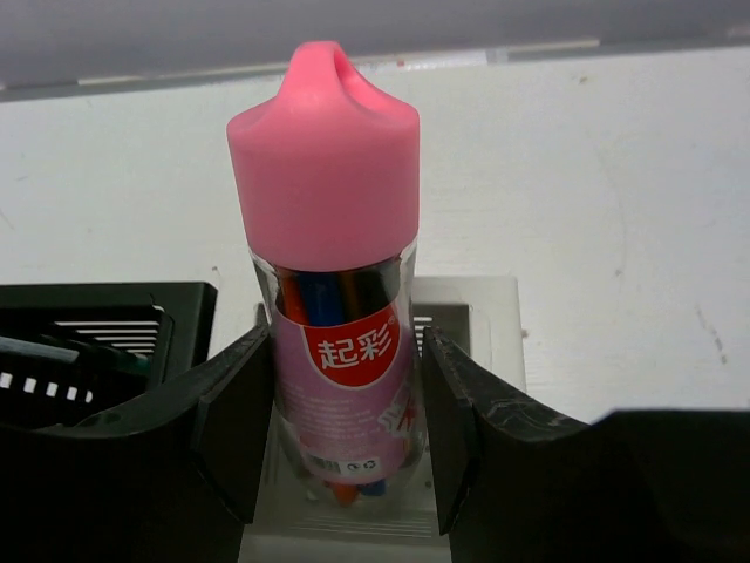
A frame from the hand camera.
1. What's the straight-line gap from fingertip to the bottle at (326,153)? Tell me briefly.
From the end effector fingertips to the bottle at (326,153) it is 7.3 centimetres.
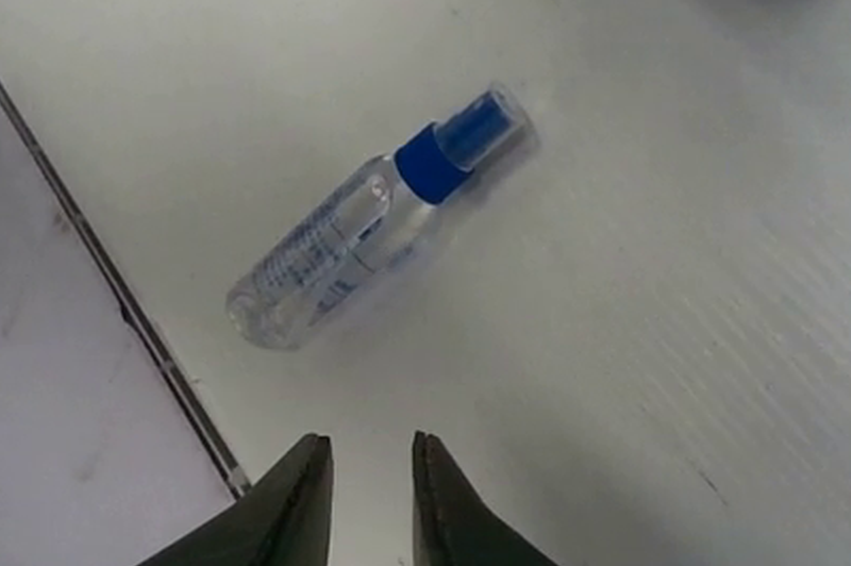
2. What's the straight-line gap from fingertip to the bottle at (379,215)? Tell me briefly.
From the end effector fingertips to the bottle at (379,215) it is 14.9 centimetres.
